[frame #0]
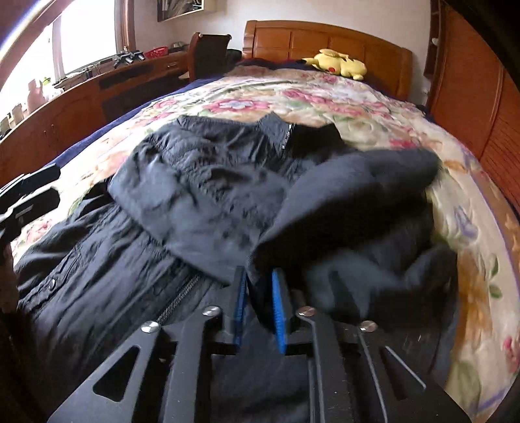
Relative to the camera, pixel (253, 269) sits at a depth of 12.1 cm.
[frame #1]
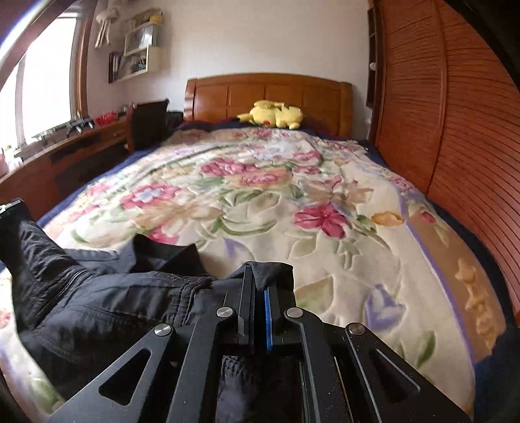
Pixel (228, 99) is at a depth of 140.6 cm.
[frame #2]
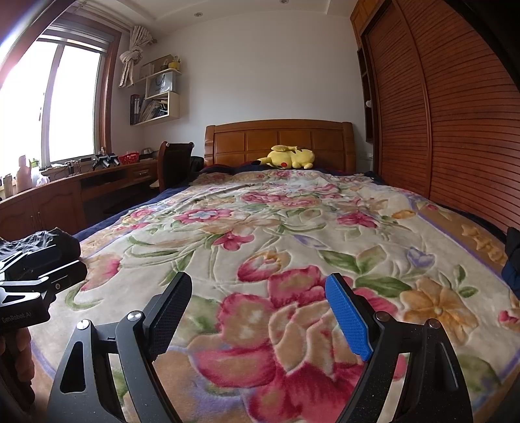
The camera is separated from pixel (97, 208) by 106.3 cm.
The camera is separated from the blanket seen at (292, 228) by 54.2 cm.
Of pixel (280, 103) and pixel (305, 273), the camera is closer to pixel (305, 273).
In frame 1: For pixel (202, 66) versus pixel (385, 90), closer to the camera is pixel (385, 90).
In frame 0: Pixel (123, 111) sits 96.3 cm from the camera.
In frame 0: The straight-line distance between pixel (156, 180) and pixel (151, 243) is 9.0 cm.
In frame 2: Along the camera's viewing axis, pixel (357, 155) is 166.1 cm out.
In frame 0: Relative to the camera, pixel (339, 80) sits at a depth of 102.9 cm.
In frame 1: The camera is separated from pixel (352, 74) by 119.3 cm.
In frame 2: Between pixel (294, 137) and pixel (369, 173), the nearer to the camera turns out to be pixel (369, 173).
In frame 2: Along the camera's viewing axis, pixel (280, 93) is 160.1 cm out.
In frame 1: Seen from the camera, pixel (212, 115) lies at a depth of 147.4 cm.
